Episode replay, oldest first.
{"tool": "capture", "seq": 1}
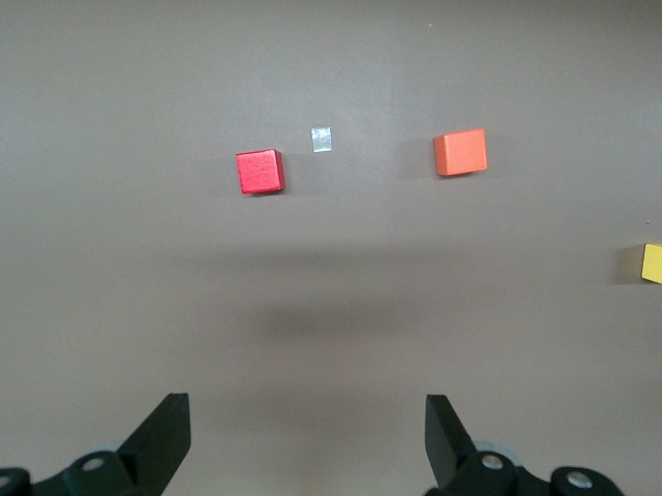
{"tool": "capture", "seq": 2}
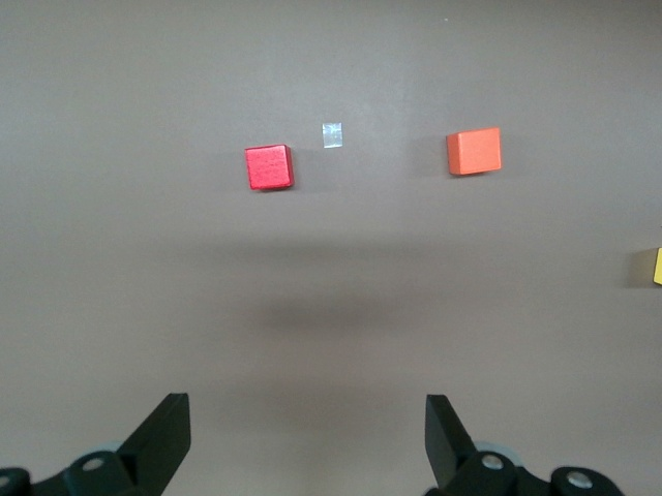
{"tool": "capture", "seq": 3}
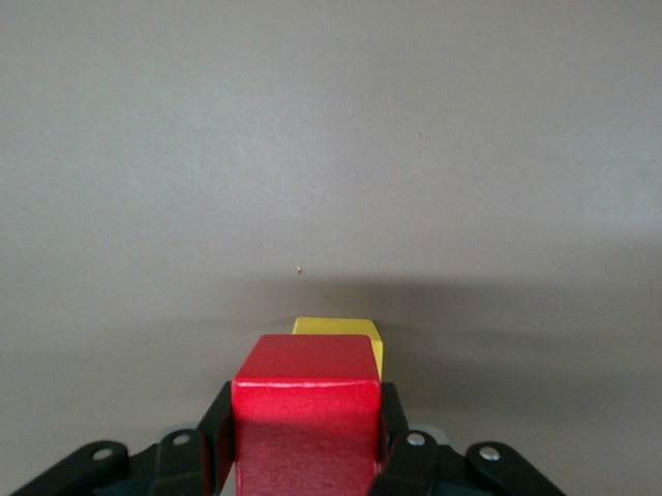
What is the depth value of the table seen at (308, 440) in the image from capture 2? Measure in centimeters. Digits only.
60.3
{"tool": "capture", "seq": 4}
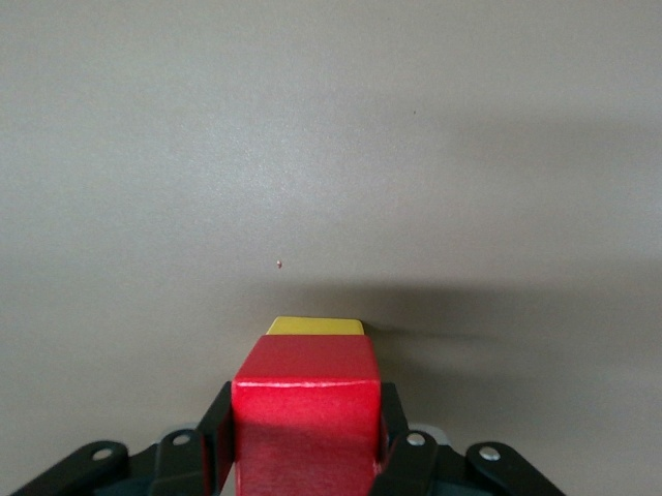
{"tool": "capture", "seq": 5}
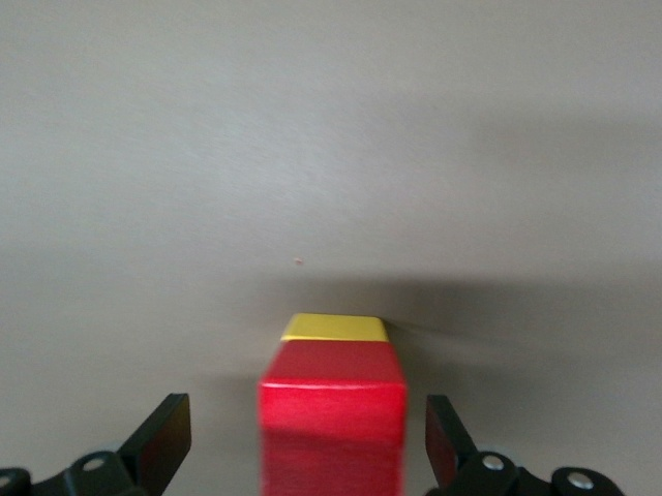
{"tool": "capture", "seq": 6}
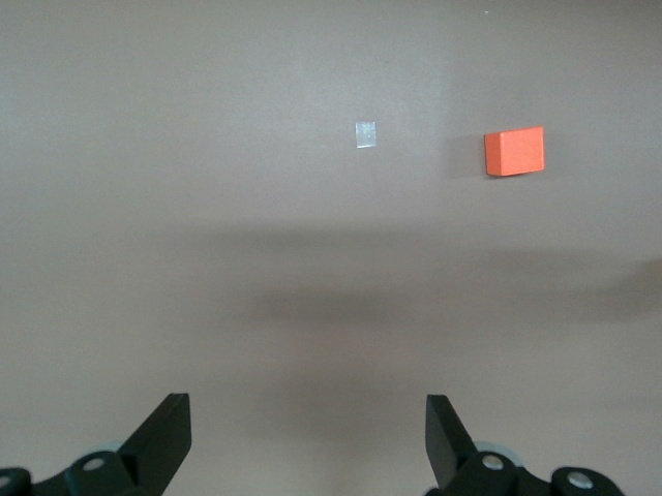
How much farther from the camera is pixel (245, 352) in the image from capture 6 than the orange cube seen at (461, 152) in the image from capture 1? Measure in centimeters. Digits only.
7.4
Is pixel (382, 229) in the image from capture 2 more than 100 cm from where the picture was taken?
Nope.
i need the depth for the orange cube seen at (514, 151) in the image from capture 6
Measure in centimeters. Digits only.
45.2
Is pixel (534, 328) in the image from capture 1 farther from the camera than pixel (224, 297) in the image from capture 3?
Yep.
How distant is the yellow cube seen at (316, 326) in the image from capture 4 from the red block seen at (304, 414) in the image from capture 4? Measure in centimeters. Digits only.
7.9
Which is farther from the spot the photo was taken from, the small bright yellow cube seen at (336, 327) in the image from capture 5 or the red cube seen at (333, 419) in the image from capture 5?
small bright yellow cube
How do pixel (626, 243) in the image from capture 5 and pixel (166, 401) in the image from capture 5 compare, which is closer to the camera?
pixel (166, 401) in the image from capture 5
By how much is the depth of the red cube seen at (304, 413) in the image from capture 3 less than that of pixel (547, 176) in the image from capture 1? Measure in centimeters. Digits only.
39.7
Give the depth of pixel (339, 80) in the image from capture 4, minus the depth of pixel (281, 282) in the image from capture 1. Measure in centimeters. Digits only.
-34.0
